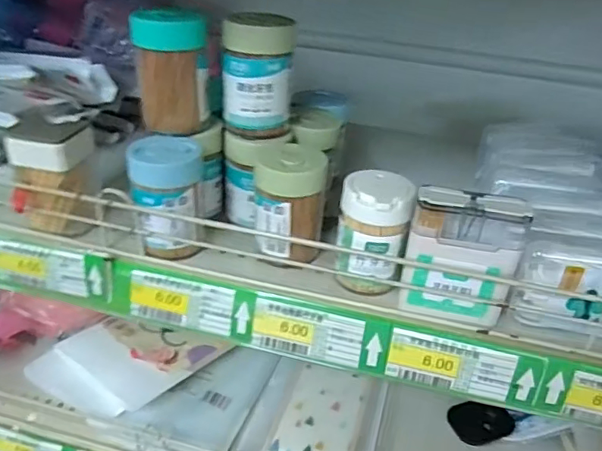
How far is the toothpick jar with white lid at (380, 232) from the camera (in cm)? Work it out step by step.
Edge pixels: (382, 170), (362, 295)
Actual span ≈ 8.8 cm
Apparent span = √((382 - 362)² + (295 - 170)²) = 127 px
Focal length ≈ 550 px
Distance from the camera = focal length × actual span / apparent span = 550 × 8.8 / 127 = 38.1 cm
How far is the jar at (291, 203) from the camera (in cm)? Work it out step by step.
Edge pixels: (293, 143), (280, 258)
Actual span ≈ 8.4 cm
Apparent span = √((293 - 280)² + (258 - 143)²) = 116 px
Distance from the camera = focal length × actual span / apparent span = 550 × 8.4 / 116 = 39.8 cm
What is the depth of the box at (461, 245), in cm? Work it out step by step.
Edge pixels: (477, 192), (451, 321)
Actual span ≈ 8.4 cm
Apparent span = √((477 - 451)² + (321 - 192)²) = 132 px
Distance from the camera = focal length × actual span / apparent span = 550 × 8.4 / 132 = 35.0 cm
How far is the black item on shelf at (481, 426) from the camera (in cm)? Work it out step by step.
Edge pixels: (446, 414), (514, 430)
Actual span ≈ 7.8 cm
Apparent span = √((514 - 446)² + (430 - 414)²) = 70 px
Distance from the camera = focal length × actual span / apparent span = 550 × 7.8 / 70 = 61.3 cm
